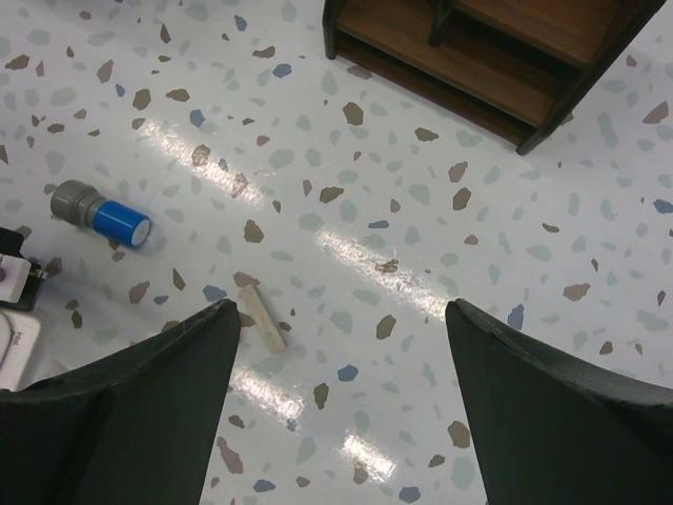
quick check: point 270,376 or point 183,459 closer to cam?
Point 183,459
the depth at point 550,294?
0.326 m
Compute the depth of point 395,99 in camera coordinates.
0.344 m
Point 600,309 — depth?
0.324 m
